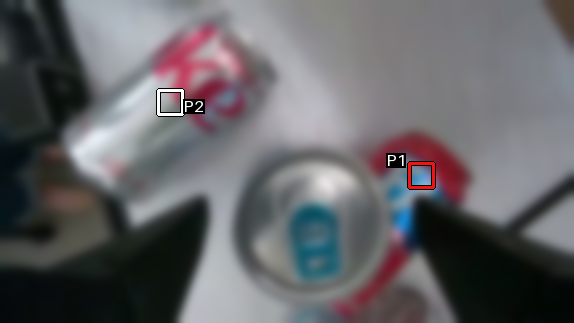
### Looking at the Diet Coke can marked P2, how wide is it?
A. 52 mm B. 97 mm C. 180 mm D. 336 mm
A. 52 mm

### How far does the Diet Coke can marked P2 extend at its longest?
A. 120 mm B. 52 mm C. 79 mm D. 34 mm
A. 120 mm

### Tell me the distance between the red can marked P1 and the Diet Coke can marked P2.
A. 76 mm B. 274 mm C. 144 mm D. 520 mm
C. 144 mm

